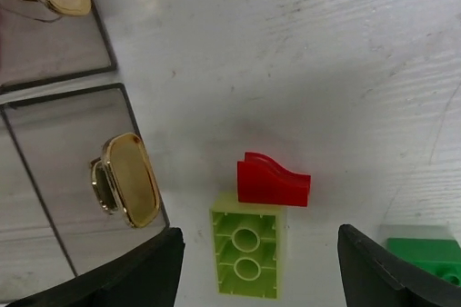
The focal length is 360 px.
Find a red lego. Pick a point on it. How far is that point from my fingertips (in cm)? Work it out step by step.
Where the fingertips would meet: pixel (260, 233), depth ≈ 14.9 cm
Red lego: pixel (264, 182), depth ≈ 15.9 cm
Ahead = object depth − fingertip depth = 15.9 − 14.9 = 1.0 cm
Right of the fingertips ≈ 0.1 cm
Down from the fingertips ≈ -2.1 cm
Total distance = √(ahead² + right² + down²) = √(1.0² + 0.1² + (-2.1)²) = 2.3 cm
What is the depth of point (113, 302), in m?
0.084
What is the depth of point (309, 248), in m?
0.186
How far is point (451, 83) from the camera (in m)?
0.146
